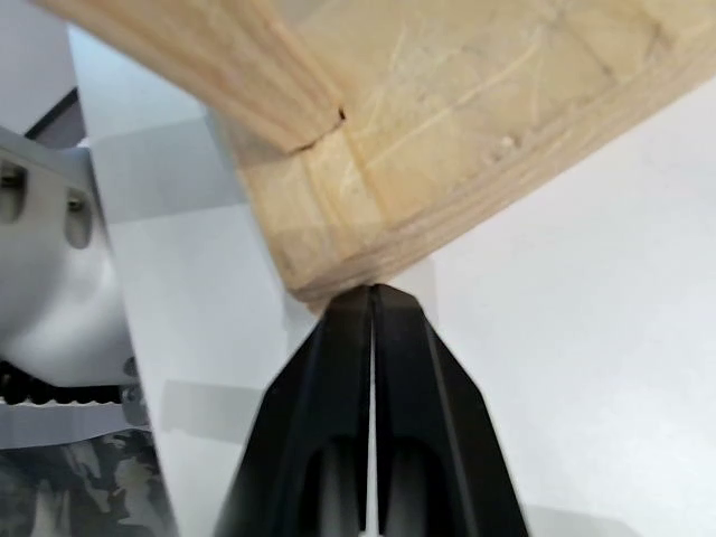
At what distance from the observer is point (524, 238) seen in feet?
0.318

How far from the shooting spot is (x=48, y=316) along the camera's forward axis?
13.3cm

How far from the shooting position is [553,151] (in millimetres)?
82

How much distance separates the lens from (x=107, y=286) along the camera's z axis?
14.1cm

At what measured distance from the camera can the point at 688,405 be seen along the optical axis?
7.9 cm

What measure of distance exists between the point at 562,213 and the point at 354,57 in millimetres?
71

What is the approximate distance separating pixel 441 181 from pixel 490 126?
1.5cm

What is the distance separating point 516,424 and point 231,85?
100 millimetres

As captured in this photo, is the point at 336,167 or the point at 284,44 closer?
the point at 284,44

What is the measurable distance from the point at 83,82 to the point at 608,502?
275mm

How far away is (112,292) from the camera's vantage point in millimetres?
142

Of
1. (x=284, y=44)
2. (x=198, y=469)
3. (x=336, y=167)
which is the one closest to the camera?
(x=284, y=44)

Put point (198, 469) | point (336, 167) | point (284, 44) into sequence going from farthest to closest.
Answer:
point (198, 469)
point (336, 167)
point (284, 44)

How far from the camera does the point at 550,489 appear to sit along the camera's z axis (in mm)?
83

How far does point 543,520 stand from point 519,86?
0.100m

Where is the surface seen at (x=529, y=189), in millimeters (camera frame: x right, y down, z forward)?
(47, -27, 96)

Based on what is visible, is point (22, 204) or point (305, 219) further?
point (22, 204)

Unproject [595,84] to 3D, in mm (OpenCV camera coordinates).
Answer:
(47, -41, 69)

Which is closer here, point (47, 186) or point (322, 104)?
point (322, 104)

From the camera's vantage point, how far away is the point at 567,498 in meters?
0.081

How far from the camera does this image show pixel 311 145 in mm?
88

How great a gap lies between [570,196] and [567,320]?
0.035m

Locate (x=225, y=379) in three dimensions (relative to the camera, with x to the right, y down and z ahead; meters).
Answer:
(-0.045, 0.031, 0.112)
